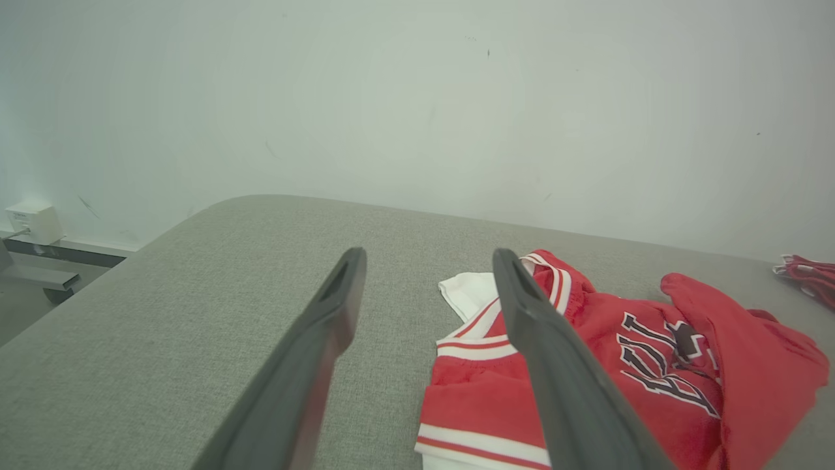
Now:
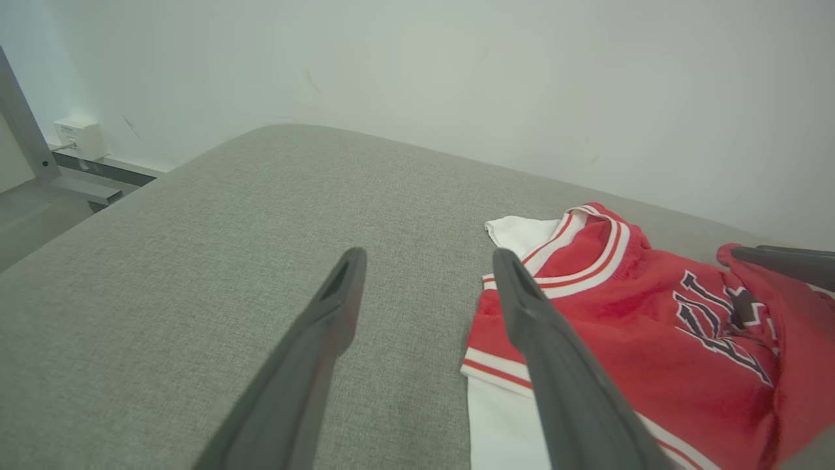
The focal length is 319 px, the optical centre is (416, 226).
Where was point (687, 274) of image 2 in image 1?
[627, 315]
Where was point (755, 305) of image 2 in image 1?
[695, 338]
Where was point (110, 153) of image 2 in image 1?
[66, 235]
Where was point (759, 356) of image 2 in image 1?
[704, 388]
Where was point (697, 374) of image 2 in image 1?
[644, 418]
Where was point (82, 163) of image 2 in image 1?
[37, 248]
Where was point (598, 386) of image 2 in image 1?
on the gripper
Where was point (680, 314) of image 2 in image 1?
[623, 358]
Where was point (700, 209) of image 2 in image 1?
[650, 233]
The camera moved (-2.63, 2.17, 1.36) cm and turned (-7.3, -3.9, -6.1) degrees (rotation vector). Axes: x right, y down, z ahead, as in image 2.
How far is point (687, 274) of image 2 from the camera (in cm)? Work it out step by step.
In image 1: (627, 315)
Lens distortion: too large to triangulate
Estimated depth ≈ 23.2 cm
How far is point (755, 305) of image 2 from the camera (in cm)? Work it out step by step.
In image 1: (695, 338)
Lens distortion: too large to triangulate
Estimated depth ≈ 22.5 cm
